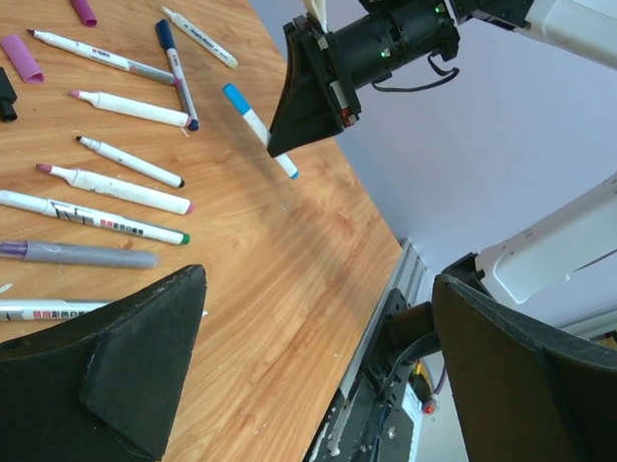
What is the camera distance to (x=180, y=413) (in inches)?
9.56

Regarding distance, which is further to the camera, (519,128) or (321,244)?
(519,128)

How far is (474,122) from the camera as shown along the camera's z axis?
67.8 cm

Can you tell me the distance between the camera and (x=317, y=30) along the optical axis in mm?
335

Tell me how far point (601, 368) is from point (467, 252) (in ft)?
2.450

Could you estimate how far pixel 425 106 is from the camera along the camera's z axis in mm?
699

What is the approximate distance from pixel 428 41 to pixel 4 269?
1.193ft

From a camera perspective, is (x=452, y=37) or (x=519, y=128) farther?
(x=519, y=128)

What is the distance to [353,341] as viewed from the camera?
1.452 ft

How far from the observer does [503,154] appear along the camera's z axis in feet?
2.223

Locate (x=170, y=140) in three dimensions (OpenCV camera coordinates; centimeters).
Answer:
(-12.4, -8.1, 35.5)

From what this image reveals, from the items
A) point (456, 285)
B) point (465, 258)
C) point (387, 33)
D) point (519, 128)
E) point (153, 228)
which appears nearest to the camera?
point (456, 285)

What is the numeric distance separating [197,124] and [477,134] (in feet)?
1.669

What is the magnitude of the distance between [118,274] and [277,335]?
147mm

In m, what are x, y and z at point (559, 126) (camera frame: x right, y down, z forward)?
(0.415, -0.173, 0.631)

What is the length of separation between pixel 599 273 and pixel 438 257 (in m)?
0.277

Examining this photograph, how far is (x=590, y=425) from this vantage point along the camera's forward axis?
60mm

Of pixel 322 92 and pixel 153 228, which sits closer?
pixel 153 228

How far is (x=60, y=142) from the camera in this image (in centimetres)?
26.5

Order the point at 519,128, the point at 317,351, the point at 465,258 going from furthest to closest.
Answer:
1. the point at 519,128
2. the point at 465,258
3. the point at 317,351

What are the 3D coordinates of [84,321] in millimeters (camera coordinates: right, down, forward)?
(-52, 21, 92)

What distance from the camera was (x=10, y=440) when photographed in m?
0.063

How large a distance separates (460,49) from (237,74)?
1.271ft
